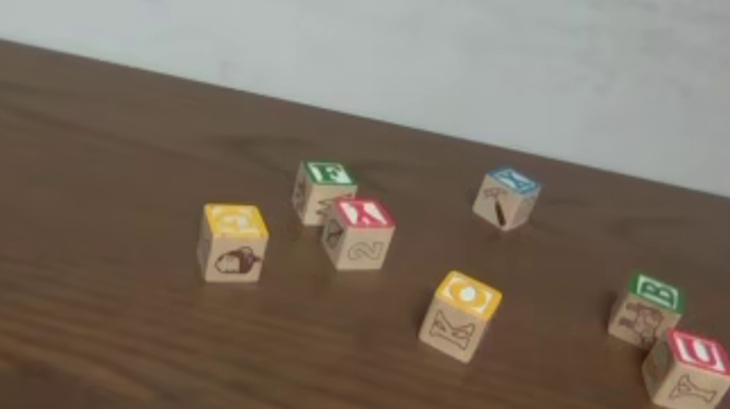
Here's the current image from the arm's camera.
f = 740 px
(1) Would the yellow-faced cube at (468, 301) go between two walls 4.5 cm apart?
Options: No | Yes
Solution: Yes
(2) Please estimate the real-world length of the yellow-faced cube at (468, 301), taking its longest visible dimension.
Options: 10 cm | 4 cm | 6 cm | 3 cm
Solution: 4 cm
